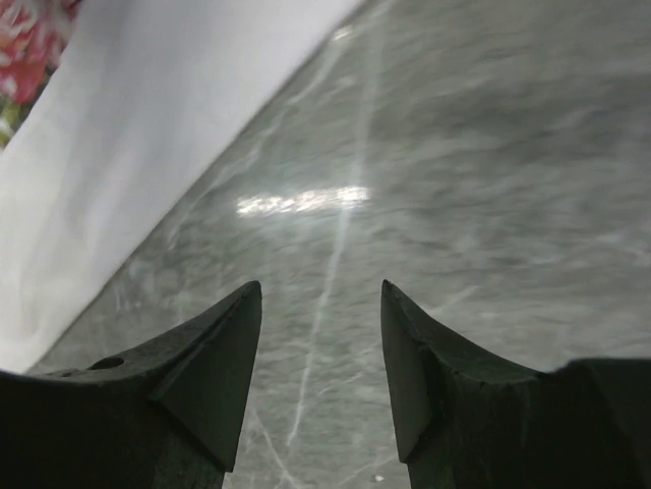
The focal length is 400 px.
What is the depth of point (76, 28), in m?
0.218
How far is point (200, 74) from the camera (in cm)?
21.4
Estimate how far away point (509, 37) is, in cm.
17.4
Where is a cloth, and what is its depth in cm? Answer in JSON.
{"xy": [159, 80], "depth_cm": 22.1}
